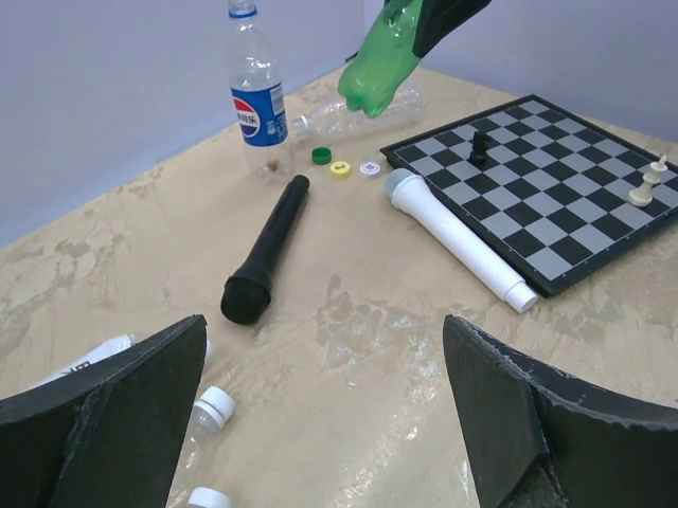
To drag the green bottle at (x=385, y=62) away from the black microphone, should I pull it rightward in the picture? -> yes
For someone standing across from the camera and looking straight back at it, is the black microphone to the right or left of the green bottle at (x=385, y=62)? -> right
Cutting away the image from the top down, is the black microphone gone before the green bottle at (x=385, y=62)? -> no
